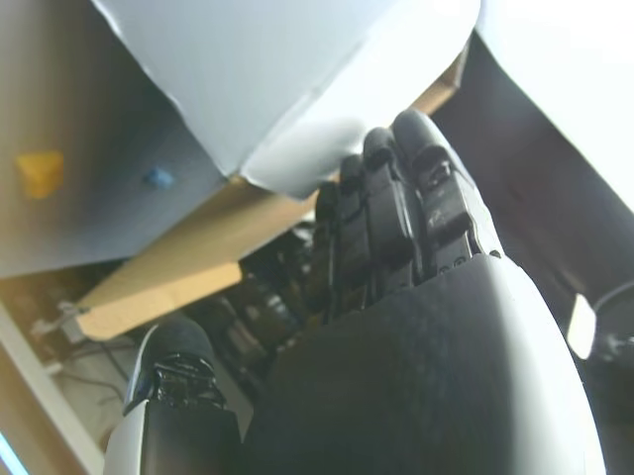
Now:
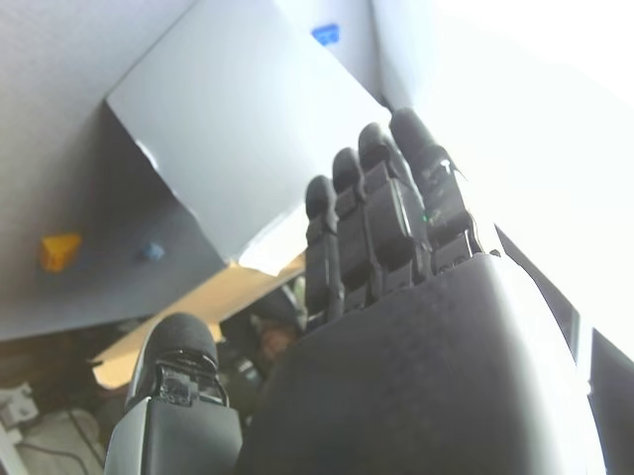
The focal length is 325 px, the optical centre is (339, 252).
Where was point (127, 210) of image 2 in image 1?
[116, 122]
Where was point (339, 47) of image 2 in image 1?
out of view
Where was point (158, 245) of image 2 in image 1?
[164, 171]
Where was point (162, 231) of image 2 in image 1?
[167, 152]
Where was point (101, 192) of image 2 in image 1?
[76, 95]
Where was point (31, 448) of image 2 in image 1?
[69, 378]
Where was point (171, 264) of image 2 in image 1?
[185, 194]
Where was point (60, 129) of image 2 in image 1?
out of view
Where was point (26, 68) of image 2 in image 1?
out of view
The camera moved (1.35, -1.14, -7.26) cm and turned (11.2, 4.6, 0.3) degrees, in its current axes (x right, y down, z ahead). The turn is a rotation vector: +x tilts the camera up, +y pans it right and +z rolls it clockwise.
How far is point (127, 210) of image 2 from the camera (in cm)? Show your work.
Match in image 1: (116, 122)
Lens distortion: small
With the camera's turn undone = (116, 122) rotated by (-11.2, -4.6, -0.3) degrees = (89, 187)
Parallax in x = 89 − 127 = -38 px
Pixels from centre = 89 − 339 = -250 px
Depth = (focal length × move right − pixels from centre × move ahead) / parallax = (325 × 1.35 − (-250) × (-7.26)) / (-38) = (438.75 − 1815) / (-38) = -1376.25 / (-38) = 36.2 cm
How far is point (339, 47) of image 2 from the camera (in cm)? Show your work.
Match in image 1: out of view, so can't triangulate
Depth by eye ≈ 37.5 cm
